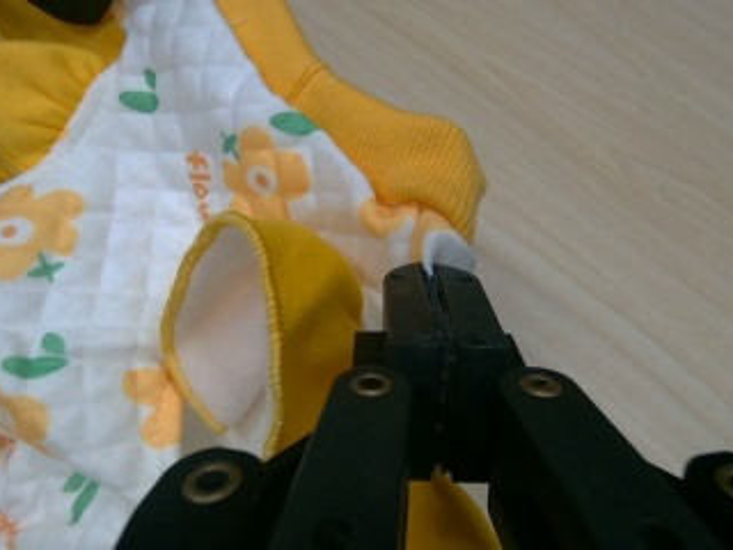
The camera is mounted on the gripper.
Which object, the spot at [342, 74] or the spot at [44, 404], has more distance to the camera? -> spot at [342, 74]
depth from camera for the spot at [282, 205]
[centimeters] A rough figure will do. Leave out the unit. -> 11
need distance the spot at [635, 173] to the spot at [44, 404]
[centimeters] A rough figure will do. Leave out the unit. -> 23
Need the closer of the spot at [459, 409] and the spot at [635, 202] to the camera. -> spot at [459, 409]
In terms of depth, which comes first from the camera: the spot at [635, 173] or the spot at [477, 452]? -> spot at [477, 452]
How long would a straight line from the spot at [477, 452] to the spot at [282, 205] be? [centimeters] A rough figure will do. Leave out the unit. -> 7
